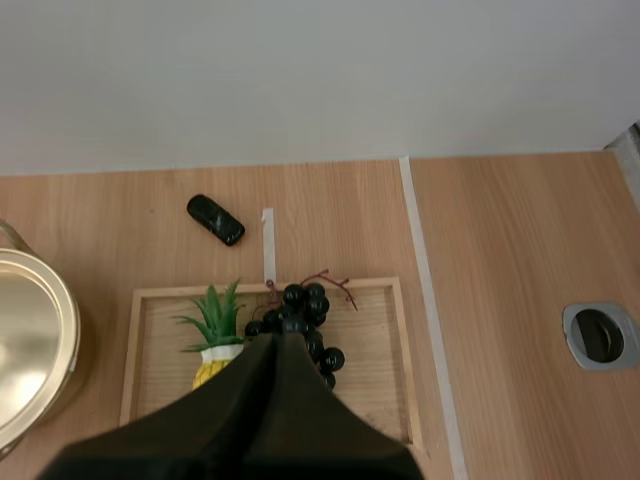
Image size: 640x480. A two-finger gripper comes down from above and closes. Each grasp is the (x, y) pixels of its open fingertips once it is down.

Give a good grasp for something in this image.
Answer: [[201, 238], [232, 206]]

